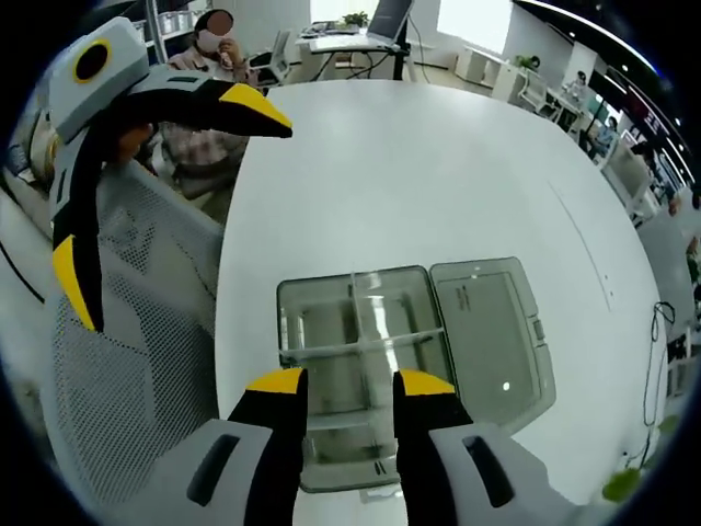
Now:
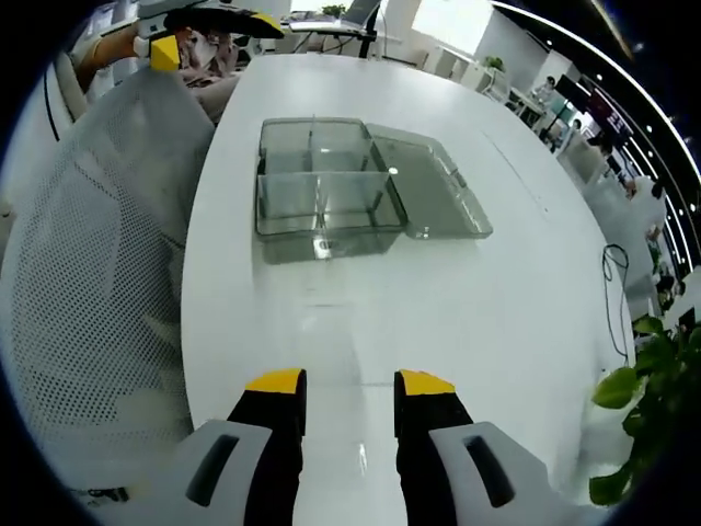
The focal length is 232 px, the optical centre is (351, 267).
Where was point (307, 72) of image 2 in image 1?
[336, 115]
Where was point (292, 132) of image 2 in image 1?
[324, 288]
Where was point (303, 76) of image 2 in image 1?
[332, 122]
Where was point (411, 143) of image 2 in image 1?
[486, 273]
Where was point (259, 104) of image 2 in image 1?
[276, 187]
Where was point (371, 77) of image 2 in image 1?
[416, 113]
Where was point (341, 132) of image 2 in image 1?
[394, 280]
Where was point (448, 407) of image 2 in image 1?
on the gripper
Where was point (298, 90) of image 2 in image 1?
[327, 153]
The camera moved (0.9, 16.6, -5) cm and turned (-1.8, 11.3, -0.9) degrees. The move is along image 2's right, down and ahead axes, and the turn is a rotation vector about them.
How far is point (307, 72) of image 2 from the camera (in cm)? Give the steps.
Match in image 1: (336, 115)
Lens distortion: too large to triangulate
Depth by eye ≈ 40.9 cm
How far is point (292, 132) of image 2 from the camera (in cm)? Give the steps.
Match in image 1: (324, 288)
Lens distortion: too large to triangulate
Depth by eye ≈ 22.7 cm
